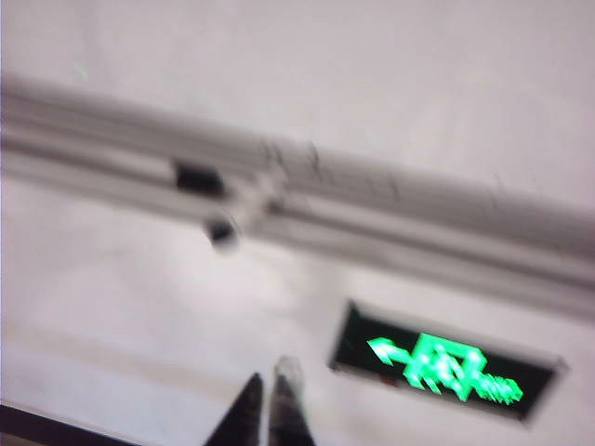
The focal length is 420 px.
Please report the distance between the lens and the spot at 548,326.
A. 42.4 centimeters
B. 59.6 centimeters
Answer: B. 59.6 centimeters
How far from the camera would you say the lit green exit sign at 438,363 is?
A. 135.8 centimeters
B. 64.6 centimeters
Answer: B. 64.6 centimeters
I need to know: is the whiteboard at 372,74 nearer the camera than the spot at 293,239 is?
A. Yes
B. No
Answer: A. Yes
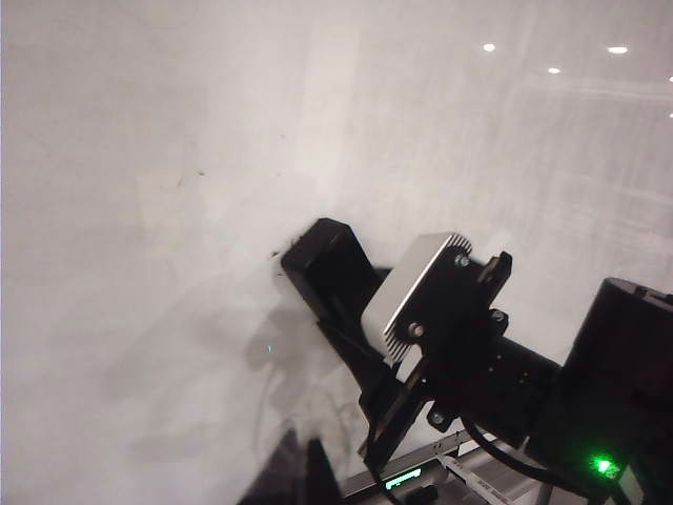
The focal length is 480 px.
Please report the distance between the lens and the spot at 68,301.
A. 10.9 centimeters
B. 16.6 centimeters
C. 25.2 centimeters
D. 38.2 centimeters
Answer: C. 25.2 centimeters
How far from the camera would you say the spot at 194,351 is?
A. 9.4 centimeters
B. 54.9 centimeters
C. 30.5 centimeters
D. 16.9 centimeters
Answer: C. 30.5 centimeters
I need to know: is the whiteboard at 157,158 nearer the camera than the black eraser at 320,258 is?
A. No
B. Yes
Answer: B. Yes
